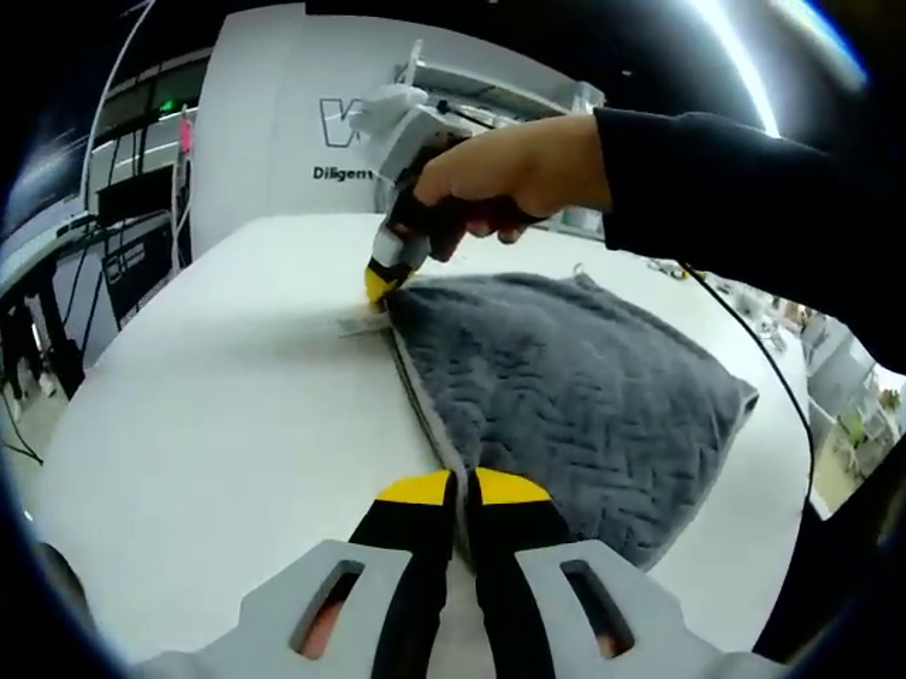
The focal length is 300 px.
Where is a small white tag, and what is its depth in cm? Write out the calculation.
Position in the image: (350, 326)
Endpoints: (339, 328), (388, 320)
Size in pixels = √((388 − 339)² + (328 − 320)²) = 50 px
Real size ≈ 4.4 cm
Distance = focal length × real size / size in pixels = 300 × 4.4 / 50 = 26.4 cm
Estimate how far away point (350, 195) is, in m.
2.461
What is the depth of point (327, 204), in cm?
240.4
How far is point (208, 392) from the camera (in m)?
0.143
